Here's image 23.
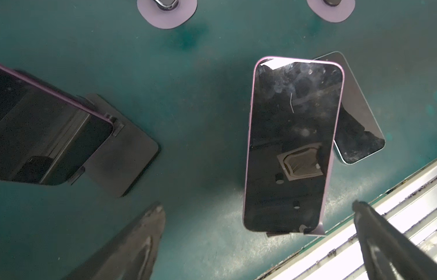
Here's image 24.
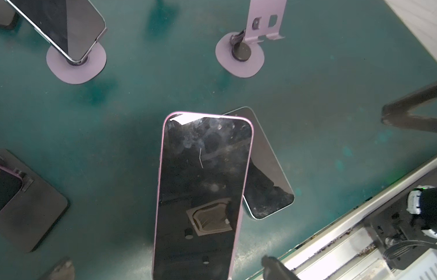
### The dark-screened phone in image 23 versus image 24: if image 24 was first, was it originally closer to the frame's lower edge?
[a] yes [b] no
a

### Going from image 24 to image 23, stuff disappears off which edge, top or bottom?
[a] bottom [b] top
b

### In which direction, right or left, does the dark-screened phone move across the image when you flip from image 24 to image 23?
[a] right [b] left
a

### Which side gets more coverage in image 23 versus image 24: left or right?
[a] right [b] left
b

